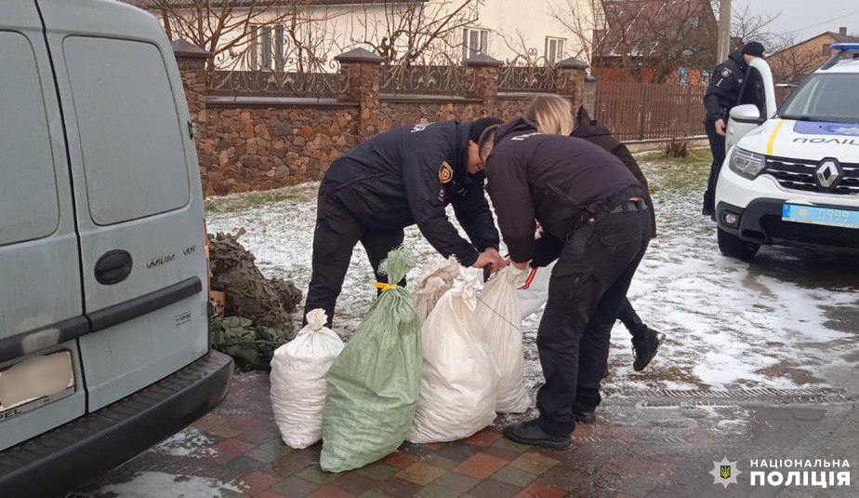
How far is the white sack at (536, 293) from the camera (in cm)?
465.2
